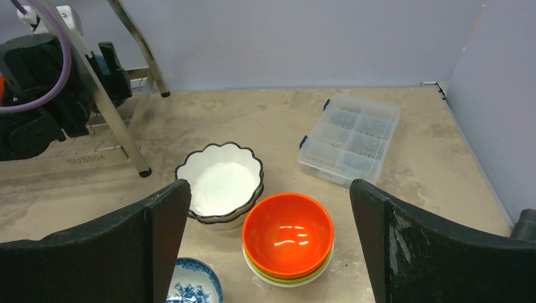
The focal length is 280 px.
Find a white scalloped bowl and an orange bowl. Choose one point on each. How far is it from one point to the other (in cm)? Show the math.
White scalloped bowl: at (221, 183), depth ≈ 45.9 cm
Orange bowl: at (287, 233), depth ≈ 36.9 cm
Offset in the image plane ≈ 12.1 cm
Depth offset = 45.9 − 36.9 = 9.0 cm
Total distance = √(offset in the image plane² + depth offset²) = √(12.1² + 9.0²) = 15.1 cm
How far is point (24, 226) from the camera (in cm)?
46.8
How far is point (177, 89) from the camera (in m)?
0.75
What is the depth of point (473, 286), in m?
0.06
